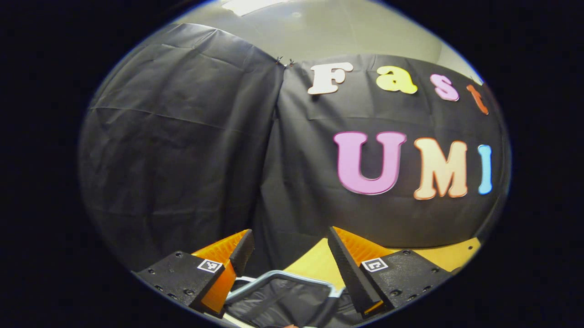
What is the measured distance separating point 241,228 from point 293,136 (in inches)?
24.14

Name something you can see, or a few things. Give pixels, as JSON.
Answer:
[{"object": "suitcase", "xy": [279, 296]}]

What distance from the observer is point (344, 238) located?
0.369ft

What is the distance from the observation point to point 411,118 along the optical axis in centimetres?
45.3

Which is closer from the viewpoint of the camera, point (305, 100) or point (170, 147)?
point (170, 147)

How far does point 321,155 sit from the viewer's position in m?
0.71

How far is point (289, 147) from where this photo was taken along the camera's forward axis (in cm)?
79.8

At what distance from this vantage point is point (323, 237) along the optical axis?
0.72 m

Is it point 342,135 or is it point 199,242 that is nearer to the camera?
point 199,242

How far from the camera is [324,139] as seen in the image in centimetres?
70.1

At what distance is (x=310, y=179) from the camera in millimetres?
750

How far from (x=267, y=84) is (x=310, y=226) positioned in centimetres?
95.3

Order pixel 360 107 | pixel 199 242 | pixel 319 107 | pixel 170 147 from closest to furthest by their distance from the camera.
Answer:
pixel 170 147 < pixel 199 242 < pixel 360 107 < pixel 319 107

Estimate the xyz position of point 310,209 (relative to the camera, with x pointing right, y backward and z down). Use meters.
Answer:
(0.103, -0.758, 0.261)

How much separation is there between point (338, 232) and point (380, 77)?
0.85m

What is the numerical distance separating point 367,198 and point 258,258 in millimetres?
748

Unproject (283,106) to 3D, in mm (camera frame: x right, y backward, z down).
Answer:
(-49, -797, -405)

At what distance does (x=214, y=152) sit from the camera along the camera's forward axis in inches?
20.02
